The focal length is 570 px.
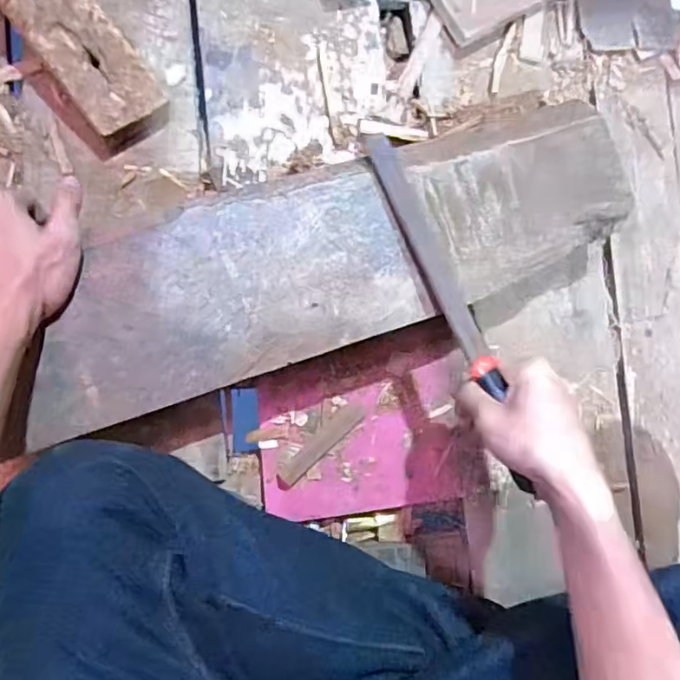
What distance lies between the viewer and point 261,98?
1.753ft

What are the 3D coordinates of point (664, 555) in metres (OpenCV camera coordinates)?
(0.333, 0.221, 0.583)

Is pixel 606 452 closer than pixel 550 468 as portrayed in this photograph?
No

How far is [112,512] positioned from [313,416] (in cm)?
22.9

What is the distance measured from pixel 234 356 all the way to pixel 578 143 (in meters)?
0.35

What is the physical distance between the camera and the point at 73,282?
40.4 cm

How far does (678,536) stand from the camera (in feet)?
1.93

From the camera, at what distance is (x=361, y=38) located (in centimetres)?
55.7

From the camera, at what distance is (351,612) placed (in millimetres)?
415

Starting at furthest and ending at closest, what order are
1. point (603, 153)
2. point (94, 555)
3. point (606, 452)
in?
point (606, 452) > point (603, 153) > point (94, 555)

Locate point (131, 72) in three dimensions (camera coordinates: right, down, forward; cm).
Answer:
(-17.7, -22.7, 48.2)

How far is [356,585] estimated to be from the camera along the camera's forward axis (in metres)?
0.43

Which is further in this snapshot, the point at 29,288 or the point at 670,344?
the point at 670,344

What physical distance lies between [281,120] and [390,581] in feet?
1.38

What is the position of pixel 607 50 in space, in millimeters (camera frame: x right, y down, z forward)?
(283, -306, 600)

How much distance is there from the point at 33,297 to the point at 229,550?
207mm

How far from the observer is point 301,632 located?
1.250ft

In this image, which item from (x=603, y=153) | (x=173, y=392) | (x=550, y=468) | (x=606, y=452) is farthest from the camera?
(x=606, y=452)

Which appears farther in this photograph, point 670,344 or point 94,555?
point 670,344

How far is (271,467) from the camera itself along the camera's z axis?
20.65 inches

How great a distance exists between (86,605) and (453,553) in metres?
0.36

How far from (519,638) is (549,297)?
31.4 cm

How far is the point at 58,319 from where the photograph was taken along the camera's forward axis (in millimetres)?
409
